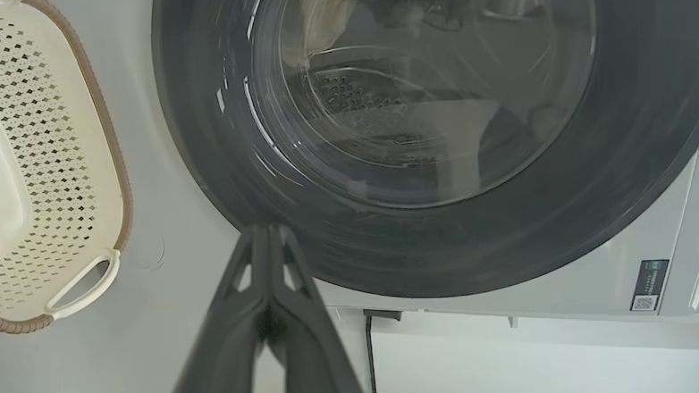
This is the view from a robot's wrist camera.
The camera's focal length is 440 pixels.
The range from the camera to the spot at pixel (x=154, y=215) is 522 millimetres.
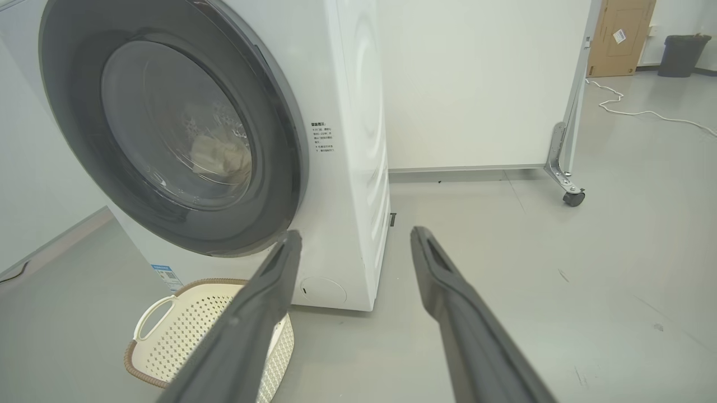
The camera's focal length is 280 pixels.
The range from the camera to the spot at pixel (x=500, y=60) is 890 millimetres.
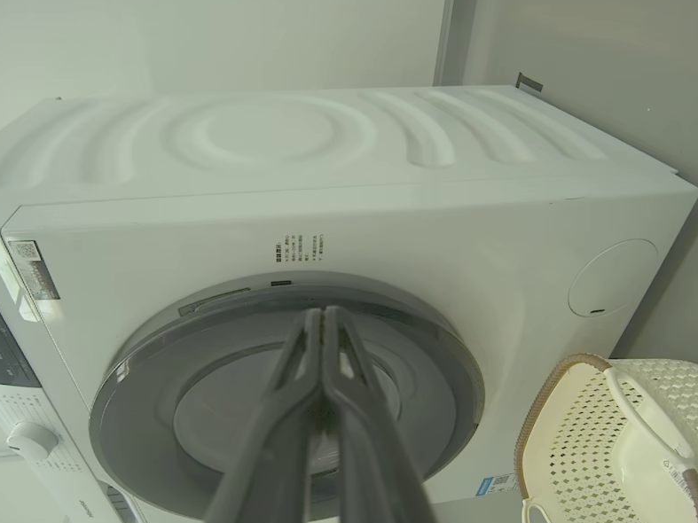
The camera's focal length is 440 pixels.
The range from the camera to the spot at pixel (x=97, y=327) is 420 millimetres.
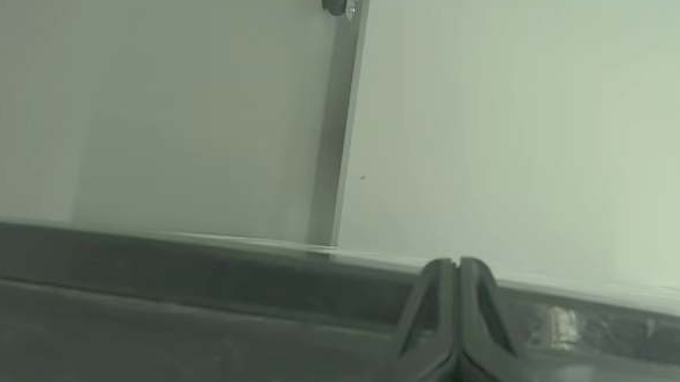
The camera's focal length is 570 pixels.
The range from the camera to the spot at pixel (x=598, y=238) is 880 millimetres.
